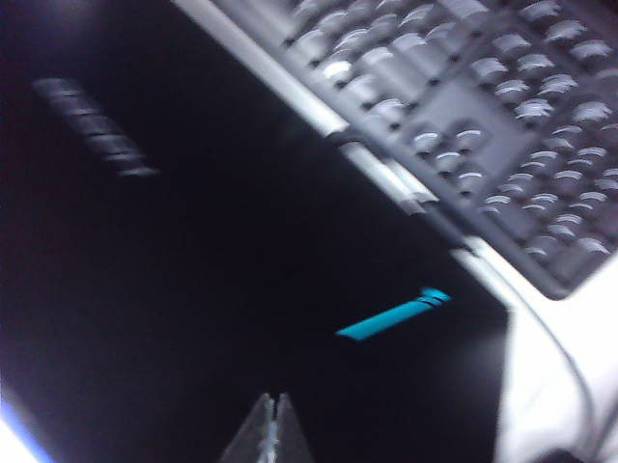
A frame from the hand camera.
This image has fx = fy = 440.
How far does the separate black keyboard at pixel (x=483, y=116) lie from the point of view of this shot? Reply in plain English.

28.7 centimetres or so.

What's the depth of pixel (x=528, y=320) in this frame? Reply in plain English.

29.5 centimetres from the camera.

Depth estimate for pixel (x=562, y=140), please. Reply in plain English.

About 27.4 centimetres.

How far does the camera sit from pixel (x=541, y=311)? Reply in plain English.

Close to 29.5 centimetres.

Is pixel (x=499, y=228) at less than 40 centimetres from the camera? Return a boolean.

true

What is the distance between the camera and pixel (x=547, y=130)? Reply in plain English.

About 27.6 centimetres.

